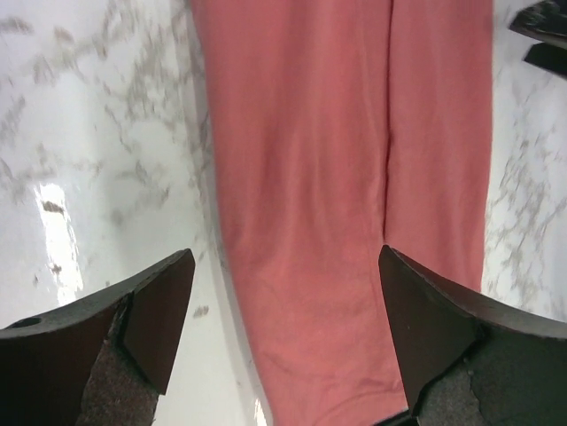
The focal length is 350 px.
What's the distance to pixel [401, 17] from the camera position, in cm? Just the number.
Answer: 25.4
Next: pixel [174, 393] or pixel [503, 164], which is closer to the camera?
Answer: pixel [174, 393]
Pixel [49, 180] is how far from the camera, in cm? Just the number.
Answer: 18.4
